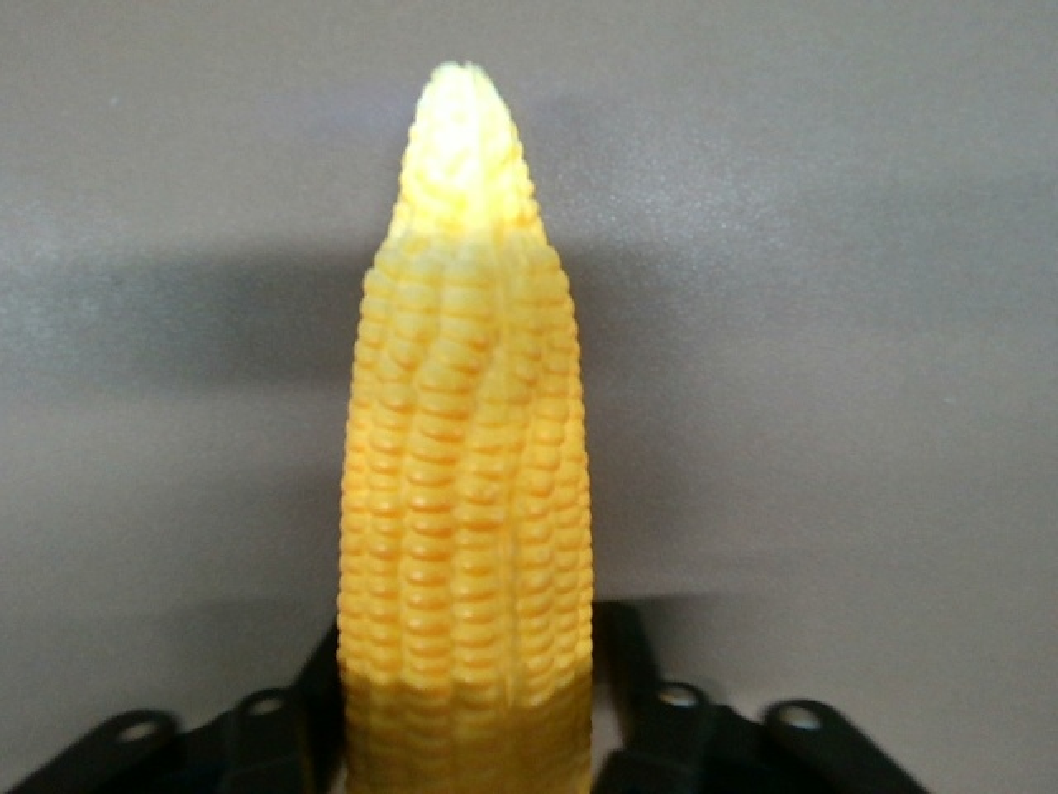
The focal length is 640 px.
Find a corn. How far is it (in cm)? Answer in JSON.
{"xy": [468, 412], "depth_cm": 10.0}
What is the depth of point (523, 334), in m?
0.101
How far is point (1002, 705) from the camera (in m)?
0.154
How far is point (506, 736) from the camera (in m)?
0.109
